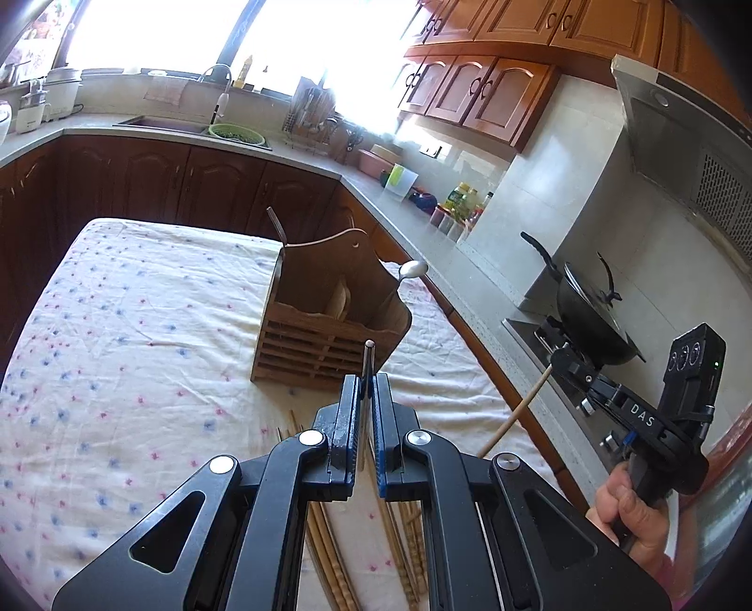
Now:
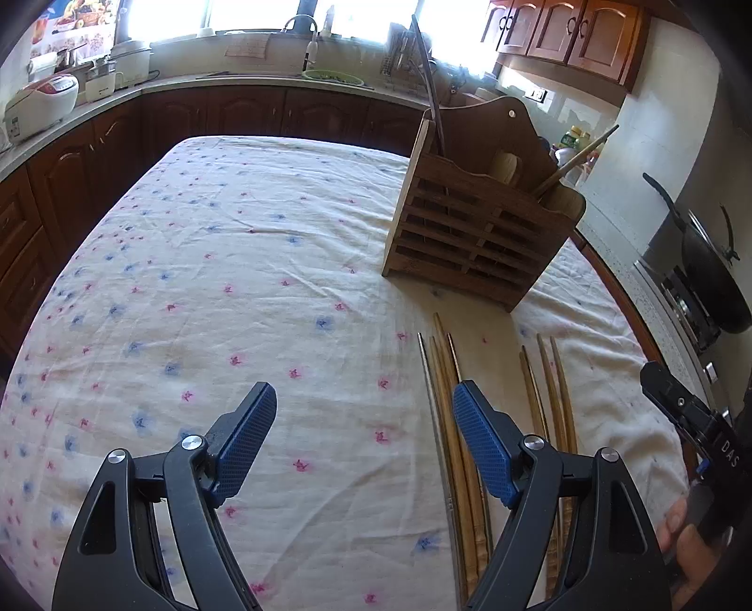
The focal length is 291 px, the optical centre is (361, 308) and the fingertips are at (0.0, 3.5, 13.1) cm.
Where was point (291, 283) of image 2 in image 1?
[183, 394]
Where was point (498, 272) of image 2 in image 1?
[340, 375]
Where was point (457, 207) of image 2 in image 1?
[299, 337]
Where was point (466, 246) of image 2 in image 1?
[310, 361]
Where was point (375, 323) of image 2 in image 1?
[245, 422]
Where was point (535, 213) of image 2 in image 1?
[363, 335]
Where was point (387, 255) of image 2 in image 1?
[253, 365]
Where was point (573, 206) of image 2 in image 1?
[402, 321]
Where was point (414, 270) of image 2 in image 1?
[274, 377]
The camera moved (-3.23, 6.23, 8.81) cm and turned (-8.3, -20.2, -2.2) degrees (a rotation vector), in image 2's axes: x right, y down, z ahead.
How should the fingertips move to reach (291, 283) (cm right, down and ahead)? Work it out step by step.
Same point in image 1: (183, 394)
Lens distortion: too large to triangulate
Depth by eye ≈ 22.5 cm
Right of the camera ≈ -5.6 cm
Down from the camera ≈ -2.0 cm
From the fingertips = (right, down, depth) - fingertips = (-5.6, -2.0, 22.5) - (0.0, 3.5, 13.1) = (-5.6, -5.5, 9.4) cm
Between the fingers? no
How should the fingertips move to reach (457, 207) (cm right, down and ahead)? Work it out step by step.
Same point in image 1: (299, 337)
Lens distortion: too large to triangulate
Depth by eye ≈ 20.2 cm
Right of the camera ≈ 7.2 cm
Down from the camera ≈ -7.6 cm
From the fingertips = (right, down, depth) - fingertips = (7.2, -7.6, 20.2) - (0.0, 3.5, 13.1) = (7.2, -11.1, 7.1) cm
Between the fingers? no
